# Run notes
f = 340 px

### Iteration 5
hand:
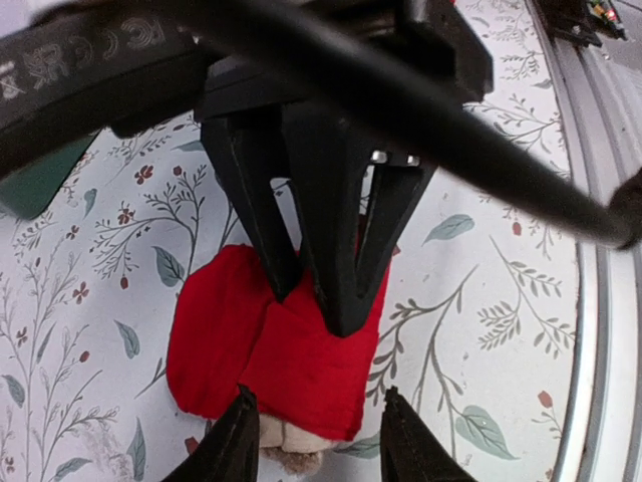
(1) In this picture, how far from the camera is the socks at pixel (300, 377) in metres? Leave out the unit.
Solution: 0.105
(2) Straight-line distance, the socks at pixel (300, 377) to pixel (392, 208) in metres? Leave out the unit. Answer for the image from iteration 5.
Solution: 0.066
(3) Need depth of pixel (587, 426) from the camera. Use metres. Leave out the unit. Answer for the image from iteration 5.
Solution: 0.104

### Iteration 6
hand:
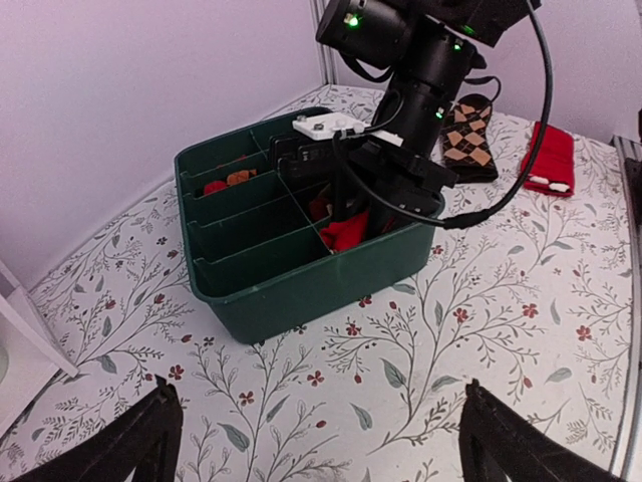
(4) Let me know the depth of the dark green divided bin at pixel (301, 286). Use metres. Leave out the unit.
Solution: 0.272
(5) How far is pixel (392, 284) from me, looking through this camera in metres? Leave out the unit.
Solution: 0.337
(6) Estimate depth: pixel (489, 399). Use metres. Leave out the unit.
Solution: 0.079
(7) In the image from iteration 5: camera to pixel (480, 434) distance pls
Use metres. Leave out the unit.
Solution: 0.114
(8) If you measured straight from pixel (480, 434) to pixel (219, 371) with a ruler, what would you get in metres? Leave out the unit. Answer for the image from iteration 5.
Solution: 0.114
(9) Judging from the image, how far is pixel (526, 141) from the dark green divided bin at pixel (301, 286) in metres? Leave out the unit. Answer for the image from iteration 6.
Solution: 0.507
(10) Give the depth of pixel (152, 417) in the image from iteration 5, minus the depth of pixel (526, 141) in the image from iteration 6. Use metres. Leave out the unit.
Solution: -0.388
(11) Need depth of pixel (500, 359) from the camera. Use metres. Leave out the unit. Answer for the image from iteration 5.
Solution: 0.129
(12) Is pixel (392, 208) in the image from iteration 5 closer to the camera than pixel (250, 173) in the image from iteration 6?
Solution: Yes.
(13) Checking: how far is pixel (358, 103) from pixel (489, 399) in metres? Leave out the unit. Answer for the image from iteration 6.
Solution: 0.721
